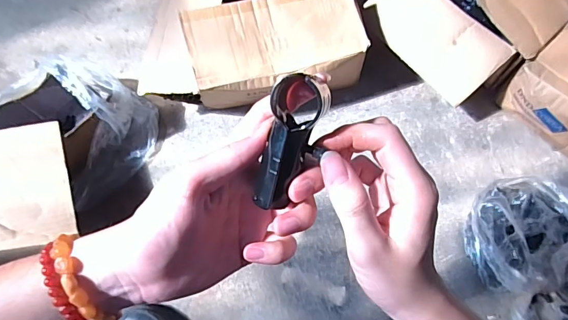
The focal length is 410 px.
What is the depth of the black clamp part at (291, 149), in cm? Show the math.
Endpoints: (307, 73), (264, 209)
True span ≈ 8.5 cm
Span in the image = √((307 − 264)² + (209 − 73)²) = 143 px
Distance = focal length × true span ÷ span in the image = 410 × 8.5 ÷ 143 = 24.4 cm
